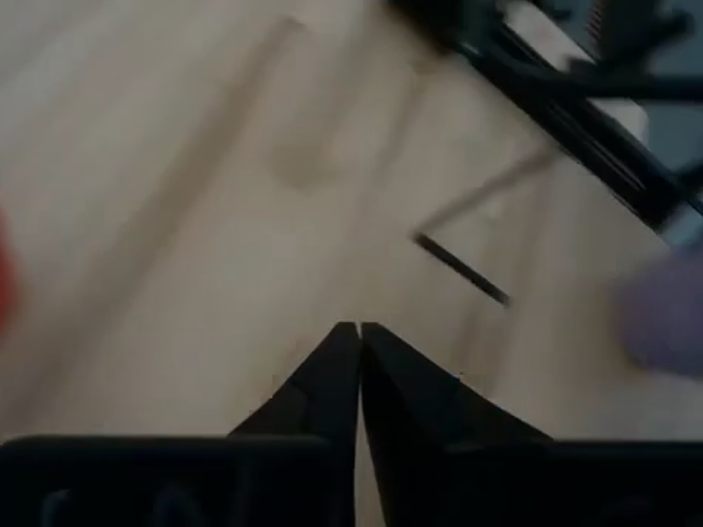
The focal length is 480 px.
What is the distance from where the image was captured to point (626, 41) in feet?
2.02

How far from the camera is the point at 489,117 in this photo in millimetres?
544

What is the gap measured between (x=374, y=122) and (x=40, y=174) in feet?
0.93

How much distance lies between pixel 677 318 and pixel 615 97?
0.37 metres

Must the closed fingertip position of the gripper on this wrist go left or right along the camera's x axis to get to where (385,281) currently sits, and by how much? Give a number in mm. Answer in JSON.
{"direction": "right", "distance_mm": 25}

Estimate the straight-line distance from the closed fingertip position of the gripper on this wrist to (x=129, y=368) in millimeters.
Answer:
228

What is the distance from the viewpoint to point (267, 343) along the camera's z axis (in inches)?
13.17

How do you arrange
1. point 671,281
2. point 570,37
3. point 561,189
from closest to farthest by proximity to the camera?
point 671,281 → point 561,189 → point 570,37

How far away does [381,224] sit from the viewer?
1.376ft

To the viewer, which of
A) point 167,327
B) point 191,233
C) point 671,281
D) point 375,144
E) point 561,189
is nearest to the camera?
point 671,281

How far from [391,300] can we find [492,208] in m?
0.18

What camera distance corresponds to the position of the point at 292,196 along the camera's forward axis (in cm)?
38.0

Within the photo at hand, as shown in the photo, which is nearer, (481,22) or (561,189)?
(481,22)

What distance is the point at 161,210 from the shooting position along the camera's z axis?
32.2 centimetres

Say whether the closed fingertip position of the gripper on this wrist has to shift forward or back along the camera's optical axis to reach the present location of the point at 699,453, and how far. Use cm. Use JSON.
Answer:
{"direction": "back", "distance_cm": 7.3}

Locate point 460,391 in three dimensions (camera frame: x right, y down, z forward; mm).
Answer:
(16, 20, 73)

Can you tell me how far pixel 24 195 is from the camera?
279 mm

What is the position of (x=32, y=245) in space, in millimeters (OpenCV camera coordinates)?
(-193, -11, 274)

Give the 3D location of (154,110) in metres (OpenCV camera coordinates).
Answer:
(-0.145, -0.112, 0.340)

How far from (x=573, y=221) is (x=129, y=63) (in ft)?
1.61

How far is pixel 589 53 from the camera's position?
27.32 inches

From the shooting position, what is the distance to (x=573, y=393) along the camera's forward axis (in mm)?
487

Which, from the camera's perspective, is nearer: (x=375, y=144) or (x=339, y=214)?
(x=339, y=214)

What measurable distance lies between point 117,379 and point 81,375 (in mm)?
21

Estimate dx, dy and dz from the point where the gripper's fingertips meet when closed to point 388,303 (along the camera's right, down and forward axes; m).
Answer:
(0.027, 0.014, 0.290)
